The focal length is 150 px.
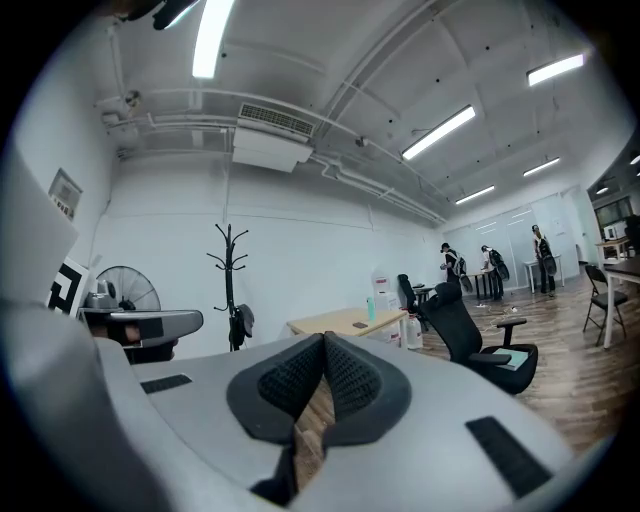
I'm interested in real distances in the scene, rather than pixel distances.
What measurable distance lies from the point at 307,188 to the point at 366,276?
198.6 centimetres

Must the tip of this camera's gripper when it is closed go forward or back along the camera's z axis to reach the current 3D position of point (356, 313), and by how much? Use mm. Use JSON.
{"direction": "forward", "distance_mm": 1839}

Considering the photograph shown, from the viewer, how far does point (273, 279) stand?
198.9 cm

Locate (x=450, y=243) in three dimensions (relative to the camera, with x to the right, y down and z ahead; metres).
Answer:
(5.106, -0.695, 5.042)

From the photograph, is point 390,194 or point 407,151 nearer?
point 407,151

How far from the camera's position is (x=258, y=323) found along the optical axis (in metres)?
1.76

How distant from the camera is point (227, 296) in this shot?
1.16 m

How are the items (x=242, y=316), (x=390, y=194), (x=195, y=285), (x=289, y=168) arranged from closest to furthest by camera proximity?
(x=242, y=316)
(x=195, y=285)
(x=289, y=168)
(x=390, y=194)

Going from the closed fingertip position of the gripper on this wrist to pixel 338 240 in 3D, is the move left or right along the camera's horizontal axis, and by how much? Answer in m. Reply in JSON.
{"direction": "right", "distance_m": 0.291}

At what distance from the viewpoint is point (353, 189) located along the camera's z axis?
3.27 meters

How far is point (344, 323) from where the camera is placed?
1536 millimetres

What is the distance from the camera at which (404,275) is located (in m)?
3.42

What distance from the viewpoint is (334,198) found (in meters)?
2.91

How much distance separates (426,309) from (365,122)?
3.12m

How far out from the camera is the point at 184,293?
140.6 cm

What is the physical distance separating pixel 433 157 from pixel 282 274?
4.61 metres

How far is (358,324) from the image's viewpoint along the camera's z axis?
55.94 inches

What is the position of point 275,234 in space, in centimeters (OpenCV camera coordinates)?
(-68.3, -38.2, 214.2)

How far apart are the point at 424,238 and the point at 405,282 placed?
7.986ft

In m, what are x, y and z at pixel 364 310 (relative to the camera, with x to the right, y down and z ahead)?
(0.584, 0.694, 2.037)

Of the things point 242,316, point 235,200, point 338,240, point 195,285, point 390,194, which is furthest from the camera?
point 390,194

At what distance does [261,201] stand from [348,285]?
196.1 centimetres

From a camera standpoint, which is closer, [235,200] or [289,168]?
[235,200]

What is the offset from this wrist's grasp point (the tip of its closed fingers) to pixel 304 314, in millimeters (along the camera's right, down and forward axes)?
(-250, 709, 1985)

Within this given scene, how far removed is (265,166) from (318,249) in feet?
5.12

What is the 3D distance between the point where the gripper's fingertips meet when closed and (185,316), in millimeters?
153

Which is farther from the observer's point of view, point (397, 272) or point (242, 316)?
point (397, 272)
